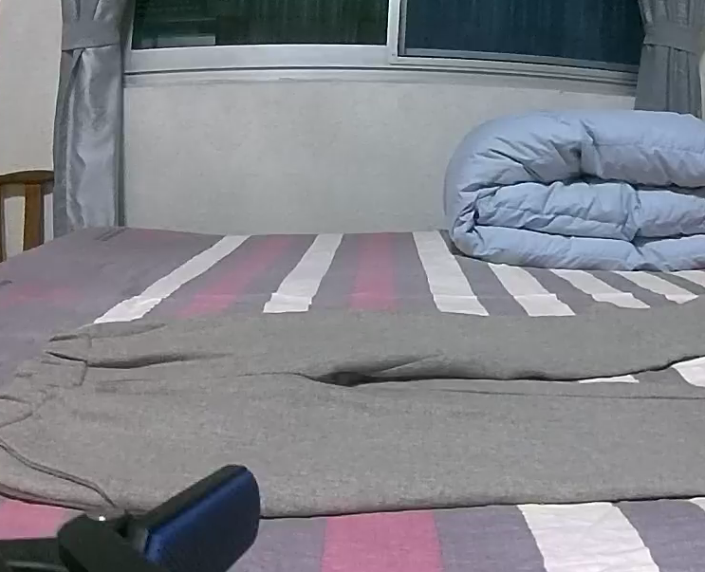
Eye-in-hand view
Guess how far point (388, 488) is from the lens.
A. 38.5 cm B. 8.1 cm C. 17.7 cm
A.
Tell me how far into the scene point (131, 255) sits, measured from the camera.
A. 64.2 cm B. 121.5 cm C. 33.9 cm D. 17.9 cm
B.
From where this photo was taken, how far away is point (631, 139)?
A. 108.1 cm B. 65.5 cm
A.
